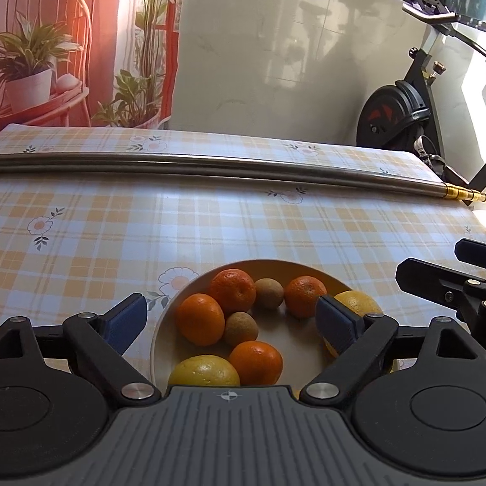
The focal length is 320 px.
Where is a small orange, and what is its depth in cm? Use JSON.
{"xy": [199, 316], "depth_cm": 22.1}
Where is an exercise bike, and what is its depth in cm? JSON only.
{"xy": [399, 118], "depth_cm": 114.3}
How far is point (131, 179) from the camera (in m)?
0.40
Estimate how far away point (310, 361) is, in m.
0.23
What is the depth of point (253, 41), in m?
1.26
